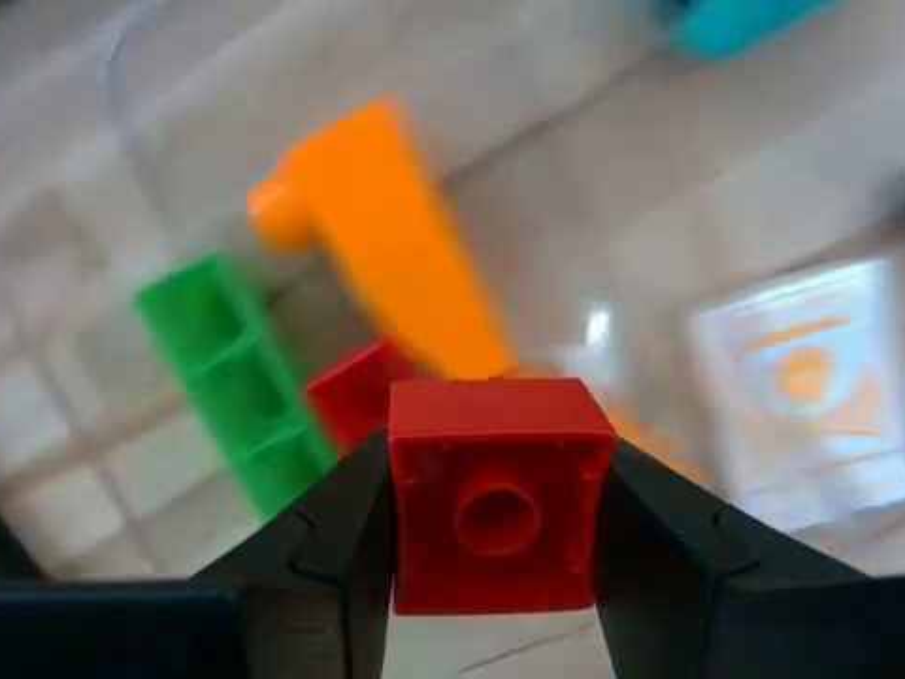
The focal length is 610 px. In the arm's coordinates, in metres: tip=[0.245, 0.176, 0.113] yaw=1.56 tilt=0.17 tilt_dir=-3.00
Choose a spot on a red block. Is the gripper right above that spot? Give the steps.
Red block: at (498, 495)
Where the gripper would land: (489, 452)
Gap right in the image ≈ -0.001 m
Gap up in the image ≈ 0.002 m
Image right, in the arm's axes = (cos(yaw), sin(yaw)) = (cos(1.56), sin(1.56)) = (0.011, 1.000)
Image up, in the arm's axes = (-sin(yaw), cos(yaw)) = (-1.000, 0.011)
Move = gap right × image right + gap up × image up = -0.001 × (0.011, 1.000) + 0.002 × (-1.000, 0.011) = (-0.002, -0.001) m
New position = tip + move = (0.245, 0.176) + (-0.002, -0.001) = (0.243, 0.175) m
Length of the move = √((-0.002)² + (-0.001)²) = 0.002 m
Lined up (within 0.02 m)? 0.002 < 0.02, so yes
